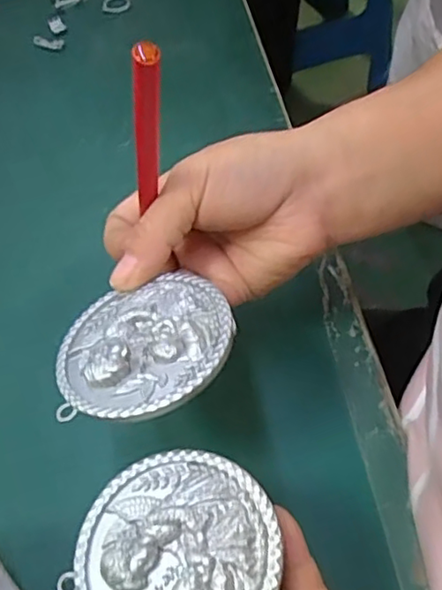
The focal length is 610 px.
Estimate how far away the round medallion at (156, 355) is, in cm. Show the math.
Edge pixels: (55, 380), (235, 321)
Real size: about 7.6 cm
Size in the image = sqrt((235 - 55)^2 + (380 - 321)^2) = 189 px
Depth = focal length * real size / size in the image = 610 * 7.6 / 189 = 24.5 cm
